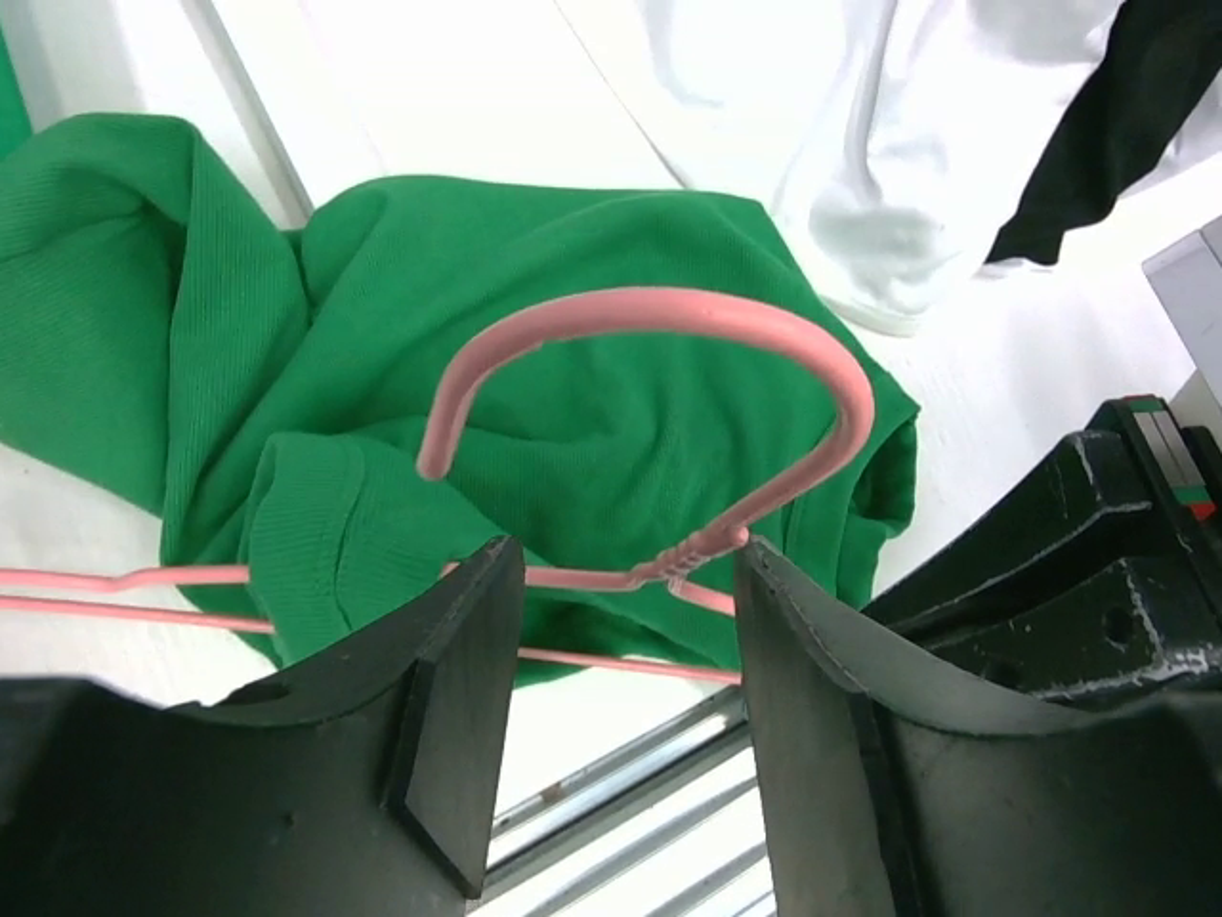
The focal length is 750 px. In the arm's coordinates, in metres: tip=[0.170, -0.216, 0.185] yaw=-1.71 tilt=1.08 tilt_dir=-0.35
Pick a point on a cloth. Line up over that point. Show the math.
Cloth: pixel (1152, 81)
Where the gripper would land: (482, 574)
Offset right in the image ≈ 0.280 m
Offset up in the image ≈ 0.222 m
Image right, in the arm's axes = (cos(yaw), sin(yaw)) = (cos(-1.71), sin(-1.71)) = (-0.139, -0.990)
Image up, in the arm's axes = (-sin(yaw), cos(yaw)) = (0.990, -0.139)
Move = offset right × image right + offset up × image up = 0.280 × (-0.139, -0.990) + 0.222 × (0.990, -0.139) = (0.181, -0.308) m
Target = tip + move = (0.170, -0.216) + (0.181, -0.308) = (0.351, -0.524) m
Distance to move = √(0.181² + (-0.308)²) = 0.357 m
Lined up already (within 0.02 m)? 0.357 ≥ 0.02, so no
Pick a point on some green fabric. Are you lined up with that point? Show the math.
Green fabric: pixel (231, 371)
Where the gripper would land: (482, 574)
Offset right in the image ≈ -0.094 m
Offset up in the image ≈ 0.067 m
Image right, in the arm's axes = (cos(yaw), sin(yaw)) = (cos(-1.71), sin(-1.71)) = (-0.139, -0.990)
Image up, in the arm's axes = (-sin(yaw), cos(yaw)) = (0.990, -0.139)
Move = offset right × image right + offset up × image up = -0.094 × (-0.139, -0.990) + 0.067 × (0.990, -0.139) = (0.079, 0.084) m
Target = tip + move = (0.170, -0.216) + (0.079, 0.084) = (0.249, -0.132) m
Distance to move = √(0.079² + 0.084²) = 0.115 m
Lined up (within 0.02 m)? 0.115 ≥ 0.02, so no
